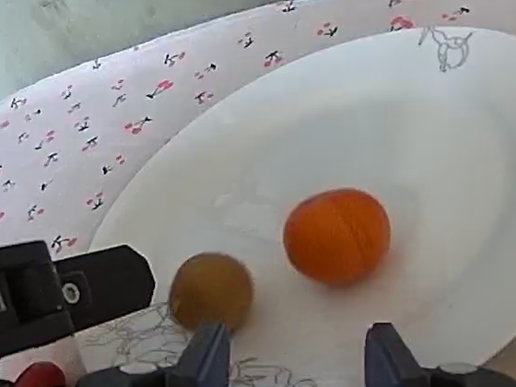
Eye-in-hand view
Operator: Is the list [the orange at (x=337, y=233), the red fruit at (x=41, y=370)] already sorted by image x from smallest to largest, with x growing rightward? Return JSON.
Robot: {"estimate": "no"}
Operator: From the camera's view, which way should the red fruit at (x=41, y=370) be slid if it is meant to get closer to the orange at (x=337, y=233) sideways: right or left? Return JSON.
Robot: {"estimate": "right"}
